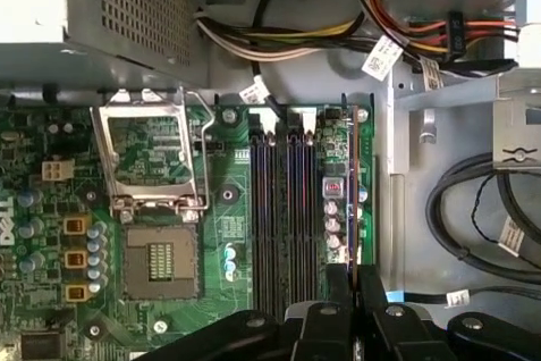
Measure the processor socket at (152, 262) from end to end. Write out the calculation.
Actual size ≈ 3.9 cm
Edges: (124, 262), (196, 262)
Size in the image = 196 − 124 = 72 px
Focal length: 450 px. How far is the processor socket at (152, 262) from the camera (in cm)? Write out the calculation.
Depth = focal length × actual size / size in the image = 450 × 3.9 / 72 = 24.4 cm
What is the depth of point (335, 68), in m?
0.257
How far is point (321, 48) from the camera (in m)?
0.247
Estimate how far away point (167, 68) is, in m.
0.179
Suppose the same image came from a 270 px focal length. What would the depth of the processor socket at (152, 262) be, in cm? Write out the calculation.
Depth = focal length × actual size / size in the image = 270 × 3.9 / 72 = 14.6 cm
